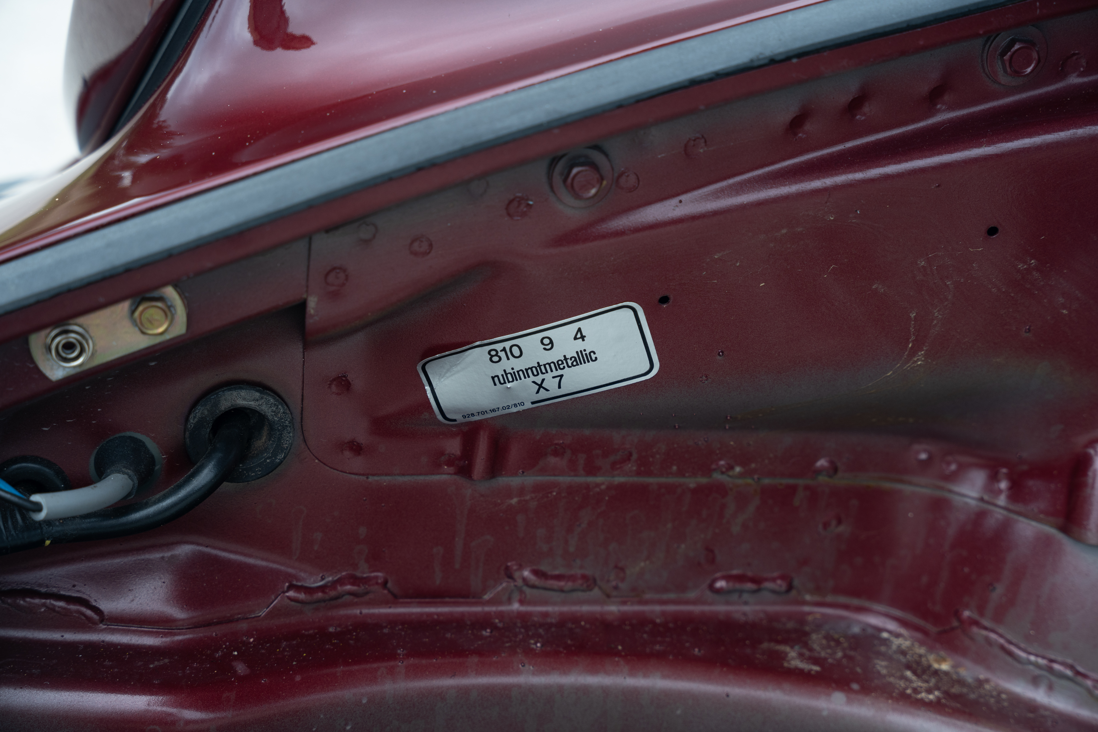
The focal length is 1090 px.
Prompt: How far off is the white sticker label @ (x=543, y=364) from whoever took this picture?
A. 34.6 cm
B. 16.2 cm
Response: A

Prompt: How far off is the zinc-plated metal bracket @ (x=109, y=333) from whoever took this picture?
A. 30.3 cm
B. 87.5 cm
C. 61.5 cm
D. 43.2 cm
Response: A

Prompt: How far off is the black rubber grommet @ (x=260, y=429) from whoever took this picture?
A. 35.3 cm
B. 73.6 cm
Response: A

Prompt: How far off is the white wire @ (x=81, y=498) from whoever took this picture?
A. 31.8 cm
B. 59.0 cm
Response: A

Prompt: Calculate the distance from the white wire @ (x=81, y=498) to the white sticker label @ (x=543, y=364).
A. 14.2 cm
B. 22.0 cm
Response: A

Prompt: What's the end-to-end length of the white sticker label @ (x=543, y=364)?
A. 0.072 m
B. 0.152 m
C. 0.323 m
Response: A

